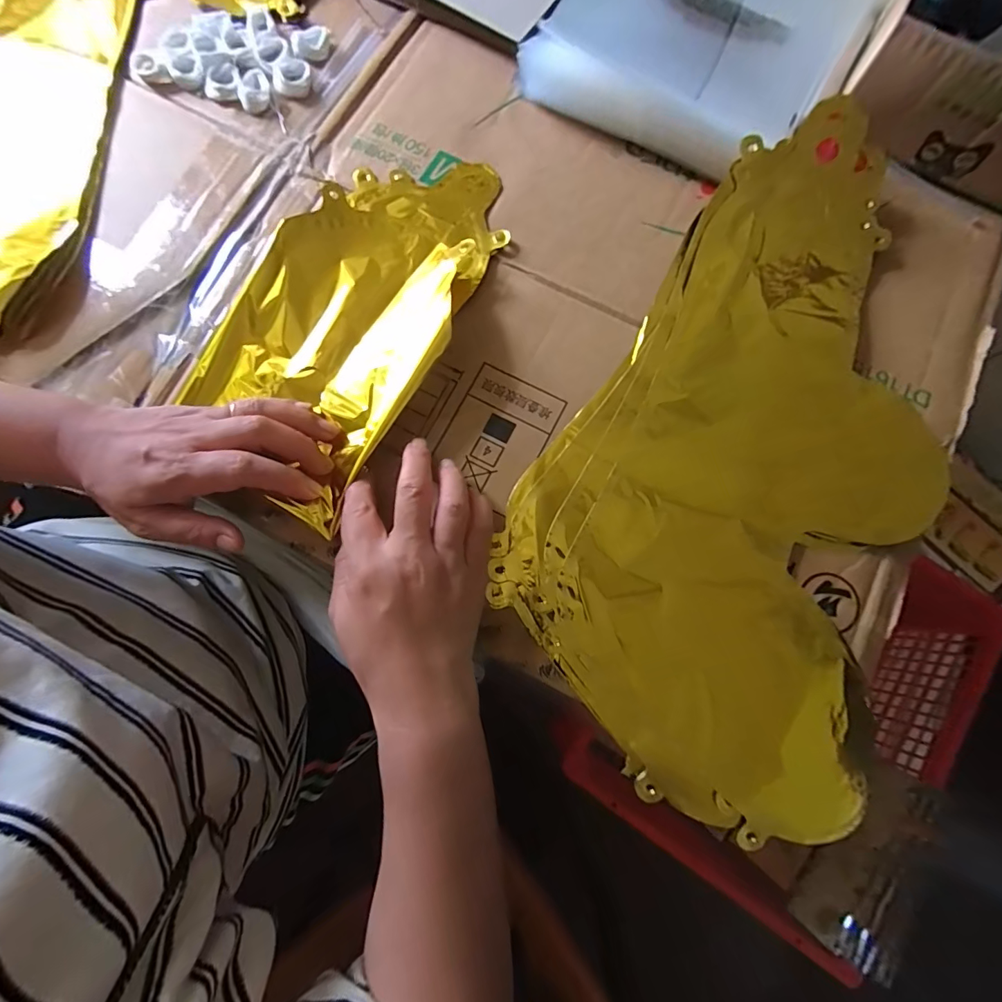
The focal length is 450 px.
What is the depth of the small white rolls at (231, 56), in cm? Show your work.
Edge pixels: (138, 51), (308, 97)
Actual span ≈ 14.0 cm
Apparent span = sqrt((308 - 138)^2 + (97 - 51)^2) = 176 px
Depth = focal length * actual span / apparent span = 450 * 14.0 / 176 = 35.8 cm
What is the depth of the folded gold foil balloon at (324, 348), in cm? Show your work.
Edge pixels: (487, 166), (281, 506)
Actual span ≈ 28.2 cm
Apparent span = sqrt((487 - 281)^2 + (506 - 166)^2) = 398 px
Depth = focal length * actual span / apparent span = 450 * 28.2 / 398 = 31.9 cm
